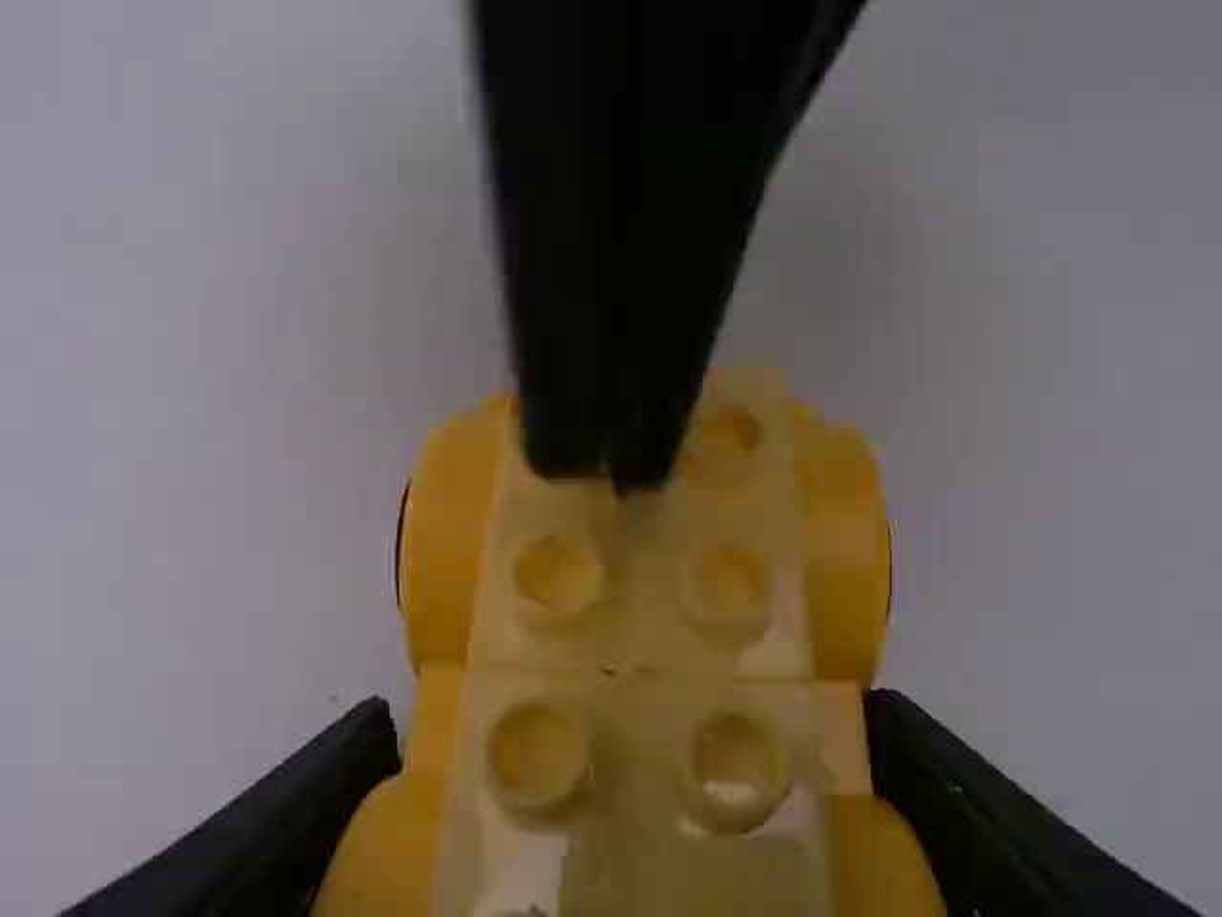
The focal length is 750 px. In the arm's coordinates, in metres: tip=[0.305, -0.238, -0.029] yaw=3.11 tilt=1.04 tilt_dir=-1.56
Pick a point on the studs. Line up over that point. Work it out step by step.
Studs: pixel (736, 585)
Where the gripper would land: (631, 736)
Error right in the picture ≈ 0.012 m
Error up in the picture ≈ 0.004 m
Picture right, in the arm's axes = (cos(yaw), sin(yaw)) = (cos(3.11), sin(3.11)) = (-1.000, 0.032)
Picture up, in the arm's axes = (-sin(yaw), cos(yaw)) = (-0.032, -1.000)
Move = error right * picture right + error up * picture up = 0.012 * (-1.000, 0.032) + 0.004 * (-0.032, -1.000) = (-0.012, -0.004) m
New position = tip + move = (0.305, -0.238) + (-0.012, -0.004) = (0.293, -0.242) m
Distance to move = sqrt((-0.012)^2 + (-0.004)^2) = 0.013 m
Lined up already (within 0.02 m)? 0.013 < 0.02, so yes
